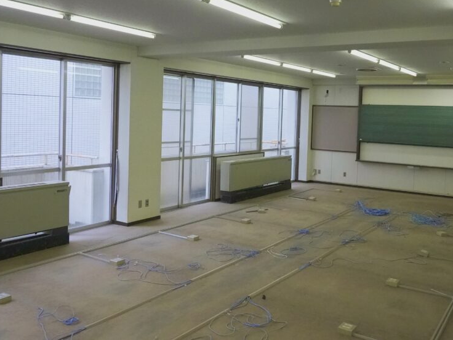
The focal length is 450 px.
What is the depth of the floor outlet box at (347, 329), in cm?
371.2
